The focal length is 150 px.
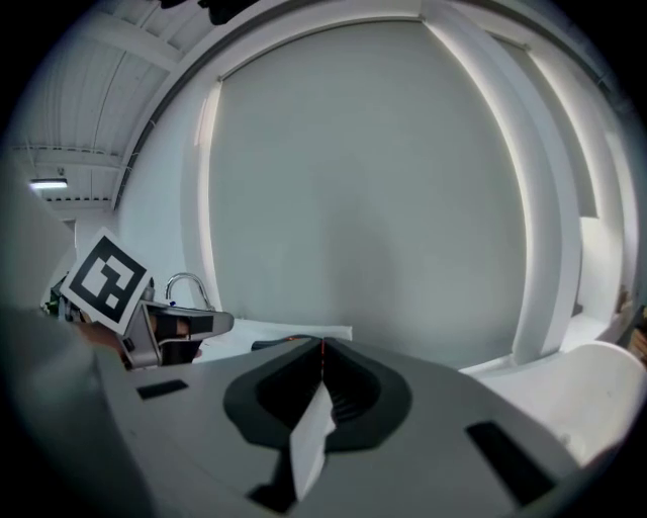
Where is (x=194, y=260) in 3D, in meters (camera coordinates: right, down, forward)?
(-0.682, 0.006, 0.659)

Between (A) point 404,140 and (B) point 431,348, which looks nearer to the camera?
(A) point 404,140

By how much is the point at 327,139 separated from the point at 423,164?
370 millimetres

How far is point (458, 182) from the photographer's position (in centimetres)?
40.4

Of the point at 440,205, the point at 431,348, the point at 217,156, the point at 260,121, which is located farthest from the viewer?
the point at 217,156

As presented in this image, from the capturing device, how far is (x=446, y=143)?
392mm

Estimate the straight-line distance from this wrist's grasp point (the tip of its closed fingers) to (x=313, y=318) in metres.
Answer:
0.531

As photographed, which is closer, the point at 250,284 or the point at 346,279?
the point at 346,279

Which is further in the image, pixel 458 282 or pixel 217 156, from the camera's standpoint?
pixel 217 156

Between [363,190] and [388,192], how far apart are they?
3.44 inches

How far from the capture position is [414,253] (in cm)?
47.6

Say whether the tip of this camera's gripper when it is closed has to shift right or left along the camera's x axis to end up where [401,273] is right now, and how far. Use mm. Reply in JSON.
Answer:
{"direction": "right", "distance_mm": 273}

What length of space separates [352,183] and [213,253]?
30.70 inches

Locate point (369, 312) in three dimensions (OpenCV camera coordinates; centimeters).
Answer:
(16.6, 19.6, 54.0)

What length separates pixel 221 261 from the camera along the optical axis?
718mm

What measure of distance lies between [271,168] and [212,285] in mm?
684

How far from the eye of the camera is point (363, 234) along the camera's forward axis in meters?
0.516

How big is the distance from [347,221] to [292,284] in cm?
32.9

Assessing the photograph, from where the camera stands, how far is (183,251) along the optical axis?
0.609 meters

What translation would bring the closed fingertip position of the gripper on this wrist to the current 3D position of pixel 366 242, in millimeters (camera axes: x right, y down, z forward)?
(151, -112, 409)

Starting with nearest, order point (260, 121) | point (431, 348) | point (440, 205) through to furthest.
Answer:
point (440, 205)
point (431, 348)
point (260, 121)

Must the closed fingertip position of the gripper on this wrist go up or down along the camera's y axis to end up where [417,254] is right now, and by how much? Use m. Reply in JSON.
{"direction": "up", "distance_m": 0.070}

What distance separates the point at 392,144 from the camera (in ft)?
1.472

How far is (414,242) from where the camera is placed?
0.472 m

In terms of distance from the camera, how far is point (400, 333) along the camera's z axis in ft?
1.692

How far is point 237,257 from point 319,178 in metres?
0.524

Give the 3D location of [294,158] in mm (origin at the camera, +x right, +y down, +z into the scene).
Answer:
(-123, -411, 550)
